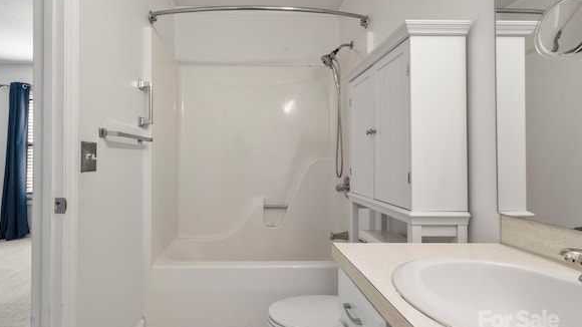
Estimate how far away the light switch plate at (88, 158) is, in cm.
132.8
